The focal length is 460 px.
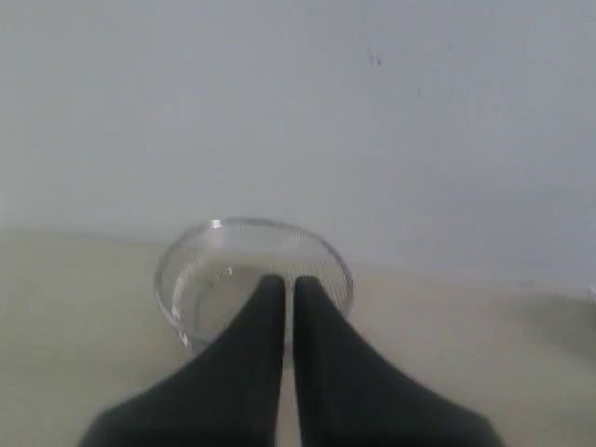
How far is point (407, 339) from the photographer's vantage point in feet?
1.71

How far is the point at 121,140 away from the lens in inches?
23.28

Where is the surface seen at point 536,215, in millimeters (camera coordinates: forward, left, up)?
(622, -324, -17)

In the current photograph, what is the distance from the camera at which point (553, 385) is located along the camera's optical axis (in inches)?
18.55

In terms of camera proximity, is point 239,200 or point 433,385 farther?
point 239,200

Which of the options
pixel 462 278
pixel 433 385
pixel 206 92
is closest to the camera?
pixel 433 385

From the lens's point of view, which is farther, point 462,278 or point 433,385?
point 462,278

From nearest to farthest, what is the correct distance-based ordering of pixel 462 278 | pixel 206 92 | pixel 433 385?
1. pixel 433 385
2. pixel 206 92
3. pixel 462 278

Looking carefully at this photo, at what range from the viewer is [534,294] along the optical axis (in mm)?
659

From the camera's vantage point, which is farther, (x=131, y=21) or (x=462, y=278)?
(x=462, y=278)

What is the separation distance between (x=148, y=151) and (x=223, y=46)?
169 millimetres

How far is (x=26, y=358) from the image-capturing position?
1.388 ft

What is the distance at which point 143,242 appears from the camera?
2.211ft

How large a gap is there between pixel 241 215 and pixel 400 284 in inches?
9.57

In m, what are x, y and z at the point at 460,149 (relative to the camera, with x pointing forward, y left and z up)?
(0.576, -0.205, 0.067)

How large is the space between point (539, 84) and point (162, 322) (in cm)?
50.2

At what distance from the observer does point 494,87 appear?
53.5 centimetres

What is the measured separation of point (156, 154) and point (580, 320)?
23.32 inches

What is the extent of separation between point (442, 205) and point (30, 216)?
0.57 metres

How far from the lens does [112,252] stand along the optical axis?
63.5 centimetres

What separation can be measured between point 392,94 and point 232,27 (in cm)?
20.1

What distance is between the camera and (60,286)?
54.3 centimetres

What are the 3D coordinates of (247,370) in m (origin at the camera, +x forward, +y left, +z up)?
(0.068, 0.007, -0.025)
